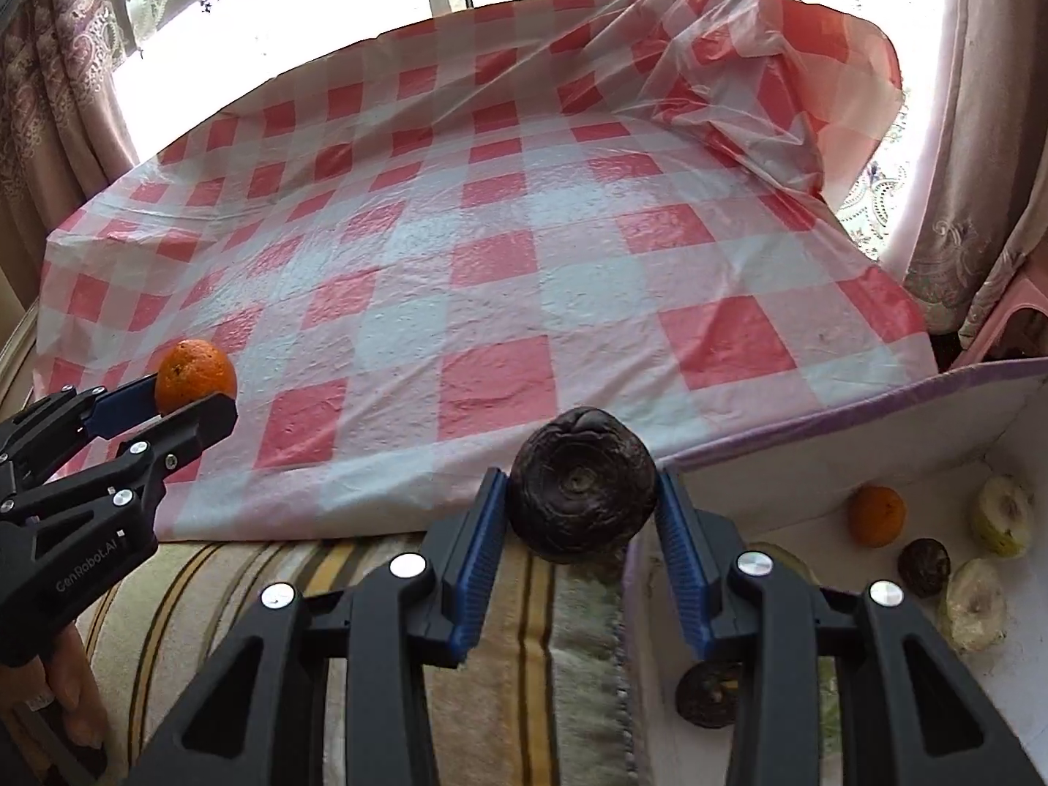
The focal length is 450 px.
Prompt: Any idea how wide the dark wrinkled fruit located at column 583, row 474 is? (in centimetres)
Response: approximately 4.0 centimeters

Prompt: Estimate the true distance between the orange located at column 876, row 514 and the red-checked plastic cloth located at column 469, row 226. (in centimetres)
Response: approximately 34.2 centimeters

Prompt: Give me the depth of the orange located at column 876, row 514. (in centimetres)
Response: approximately 22.0 centimeters

